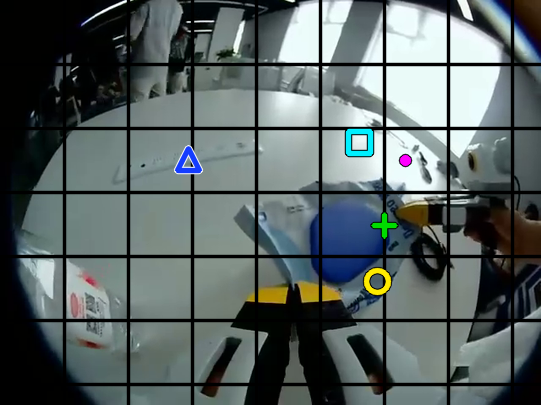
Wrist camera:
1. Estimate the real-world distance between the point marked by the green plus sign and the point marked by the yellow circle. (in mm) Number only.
69
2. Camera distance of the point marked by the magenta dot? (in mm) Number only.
596
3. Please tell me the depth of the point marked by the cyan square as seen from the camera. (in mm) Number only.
546
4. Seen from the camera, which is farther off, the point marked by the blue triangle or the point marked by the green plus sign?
point marked by the blue triangle
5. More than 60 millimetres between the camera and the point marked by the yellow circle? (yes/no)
yes
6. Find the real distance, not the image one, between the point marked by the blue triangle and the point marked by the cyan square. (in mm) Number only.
519
